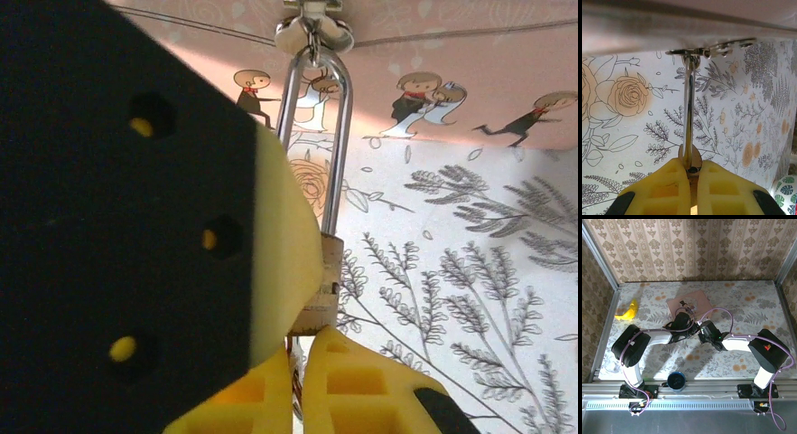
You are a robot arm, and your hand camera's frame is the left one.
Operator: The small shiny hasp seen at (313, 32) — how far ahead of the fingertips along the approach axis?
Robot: around 4.4 cm
